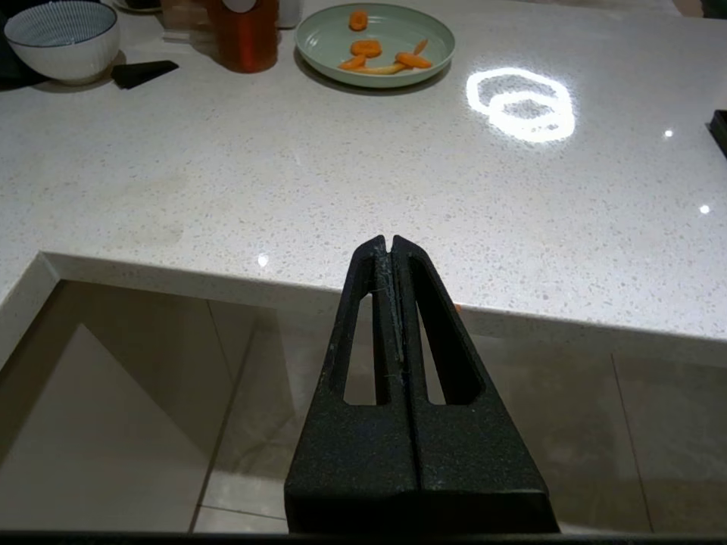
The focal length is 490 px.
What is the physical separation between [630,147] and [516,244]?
0.215m

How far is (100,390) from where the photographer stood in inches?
21.62

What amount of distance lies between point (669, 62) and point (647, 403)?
940mm

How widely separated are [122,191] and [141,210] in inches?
1.30

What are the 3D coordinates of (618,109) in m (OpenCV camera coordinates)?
(0.297, -0.191, 0.589)

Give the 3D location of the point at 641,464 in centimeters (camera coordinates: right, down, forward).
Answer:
(66.2, 45.9, 119.2)

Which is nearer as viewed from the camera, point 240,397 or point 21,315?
point 21,315

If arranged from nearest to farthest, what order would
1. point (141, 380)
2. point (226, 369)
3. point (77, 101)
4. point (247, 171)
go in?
1. point (247, 171)
2. point (77, 101)
3. point (141, 380)
4. point (226, 369)

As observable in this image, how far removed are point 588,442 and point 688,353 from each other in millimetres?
944

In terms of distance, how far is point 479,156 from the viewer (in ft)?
1.689

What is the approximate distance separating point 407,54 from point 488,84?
106mm

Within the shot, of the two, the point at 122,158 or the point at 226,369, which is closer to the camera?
the point at 122,158

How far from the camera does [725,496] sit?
1.156 metres

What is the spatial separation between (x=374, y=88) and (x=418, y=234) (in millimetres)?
240

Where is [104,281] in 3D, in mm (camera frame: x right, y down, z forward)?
(-224, 8, 416)

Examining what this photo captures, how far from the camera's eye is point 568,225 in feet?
1.490

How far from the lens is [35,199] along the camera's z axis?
1.431 feet

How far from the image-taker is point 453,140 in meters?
0.530

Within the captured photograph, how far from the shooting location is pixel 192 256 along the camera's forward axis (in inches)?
15.88

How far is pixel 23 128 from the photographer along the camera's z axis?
0.503m

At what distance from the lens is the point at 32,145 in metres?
0.485

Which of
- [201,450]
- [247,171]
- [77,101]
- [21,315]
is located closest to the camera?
[21,315]
